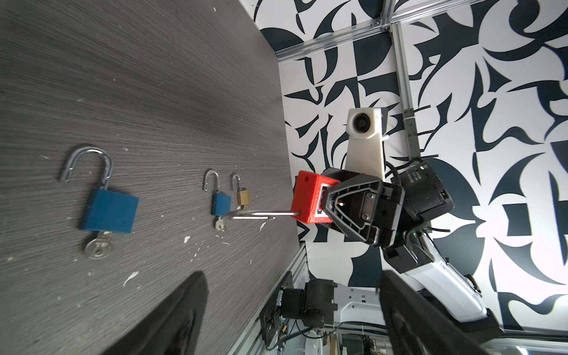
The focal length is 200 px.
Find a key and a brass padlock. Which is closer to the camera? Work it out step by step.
Key: at (99, 247), depth ≈ 18.0 cm
Brass padlock: at (243, 194), depth ≈ 42.1 cm
Comparison: 18.0 < 42.1
Answer: key
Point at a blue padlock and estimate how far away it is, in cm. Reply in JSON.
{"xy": [109, 215], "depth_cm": 18.5}
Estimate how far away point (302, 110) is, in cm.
82.7
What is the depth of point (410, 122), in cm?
69.1
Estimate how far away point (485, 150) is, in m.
0.645
